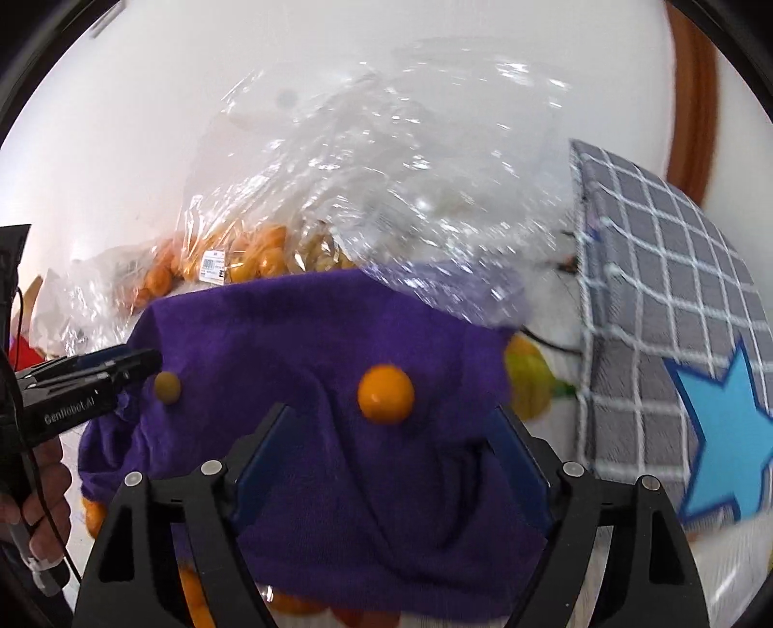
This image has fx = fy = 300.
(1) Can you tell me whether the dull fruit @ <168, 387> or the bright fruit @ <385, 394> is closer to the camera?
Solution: The bright fruit.
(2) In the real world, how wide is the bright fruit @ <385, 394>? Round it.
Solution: 3 centimetres.
